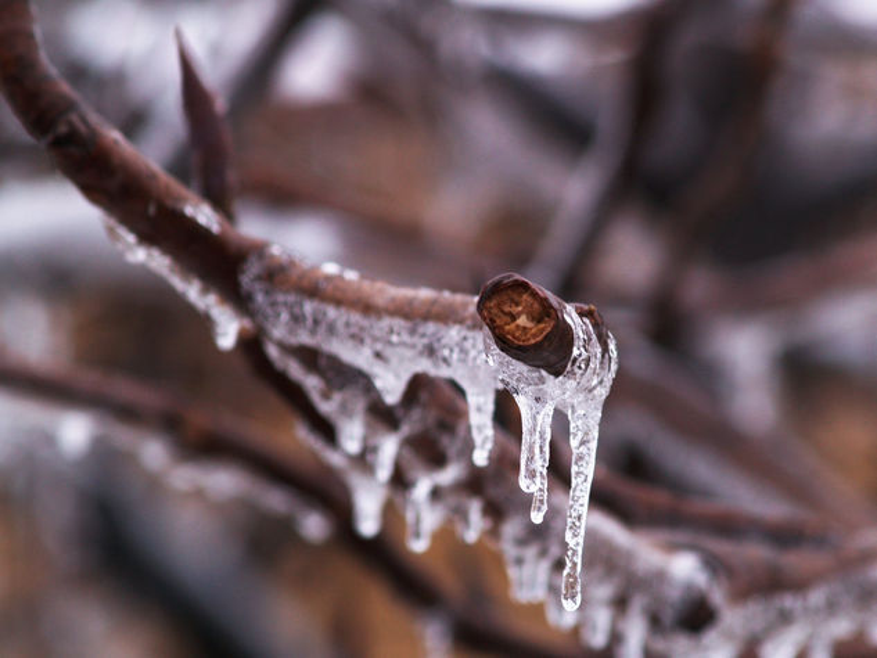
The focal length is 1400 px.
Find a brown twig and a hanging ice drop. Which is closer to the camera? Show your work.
Brown twig: pixel (207, 135), depth ≈ 15.8 cm
Hanging ice drop: pixel (582, 427), depth ≈ 13.5 cm
Compare the depths: 13.5 < 15.8
Closer to the camera: hanging ice drop
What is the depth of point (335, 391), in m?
0.155
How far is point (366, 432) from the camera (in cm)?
16.0
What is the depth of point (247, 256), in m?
0.150
